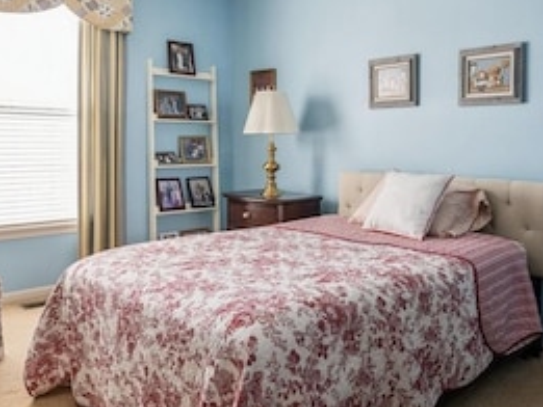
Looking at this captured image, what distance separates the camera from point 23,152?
3905 millimetres

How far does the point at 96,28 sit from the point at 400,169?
245 centimetres

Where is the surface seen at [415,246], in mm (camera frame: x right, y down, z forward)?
(700, 193, 2675)

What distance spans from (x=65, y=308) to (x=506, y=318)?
6.65 feet

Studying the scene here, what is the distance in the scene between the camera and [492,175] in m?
3.21

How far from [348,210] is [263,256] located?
5.02 ft

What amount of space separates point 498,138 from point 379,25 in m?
1.16

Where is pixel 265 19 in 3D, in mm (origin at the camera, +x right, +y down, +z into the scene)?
(-50, -1601, 4532)

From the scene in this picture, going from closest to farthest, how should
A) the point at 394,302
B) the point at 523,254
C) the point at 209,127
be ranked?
the point at 394,302 < the point at 523,254 < the point at 209,127

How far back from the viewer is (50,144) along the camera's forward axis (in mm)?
4030

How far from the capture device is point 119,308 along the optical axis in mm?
2047

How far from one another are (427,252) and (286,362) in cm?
115

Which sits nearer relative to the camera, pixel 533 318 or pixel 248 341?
pixel 248 341

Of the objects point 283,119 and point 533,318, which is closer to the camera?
point 533,318

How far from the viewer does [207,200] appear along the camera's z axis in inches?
188

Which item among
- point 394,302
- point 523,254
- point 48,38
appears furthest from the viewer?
point 48,38

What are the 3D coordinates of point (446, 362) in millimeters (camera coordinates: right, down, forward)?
(715, 634, 2300)

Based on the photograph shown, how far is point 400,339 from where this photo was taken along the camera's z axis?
2.04 m

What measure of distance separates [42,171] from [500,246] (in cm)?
312

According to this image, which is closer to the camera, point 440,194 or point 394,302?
point 394,302

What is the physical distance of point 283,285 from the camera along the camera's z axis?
1.95 m

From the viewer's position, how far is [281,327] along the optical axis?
1.66 meters

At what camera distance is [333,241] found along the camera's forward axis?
2.78 meters
